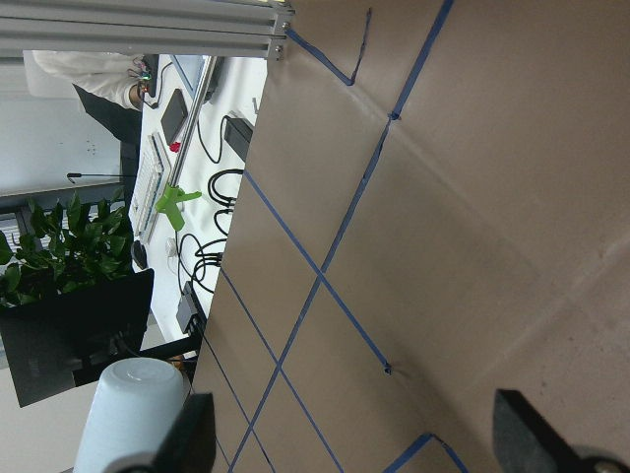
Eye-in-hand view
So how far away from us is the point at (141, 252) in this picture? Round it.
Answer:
Close to 158 centimetres.
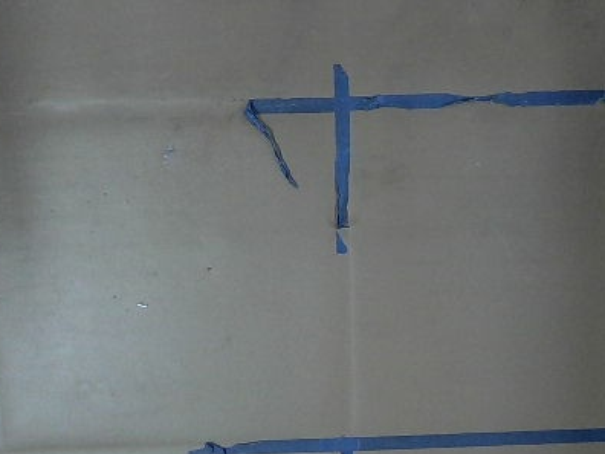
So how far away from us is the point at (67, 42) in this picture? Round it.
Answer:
Close to 47 centimetres.
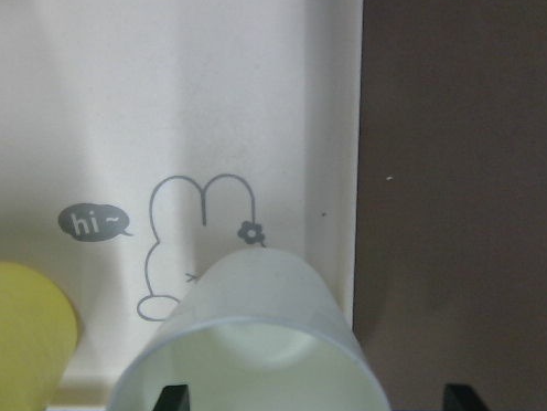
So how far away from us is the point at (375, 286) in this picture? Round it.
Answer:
Close to 21 centimetres.
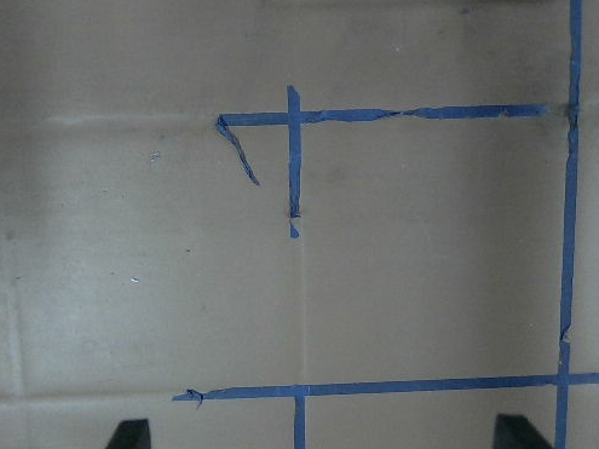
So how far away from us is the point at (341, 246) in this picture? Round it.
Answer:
Close to 49 centimetres.
